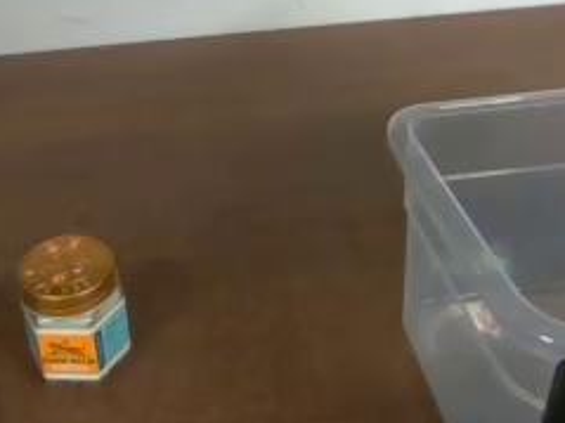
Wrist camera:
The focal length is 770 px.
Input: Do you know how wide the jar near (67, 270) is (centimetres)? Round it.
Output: It's about 4 centimetres across.
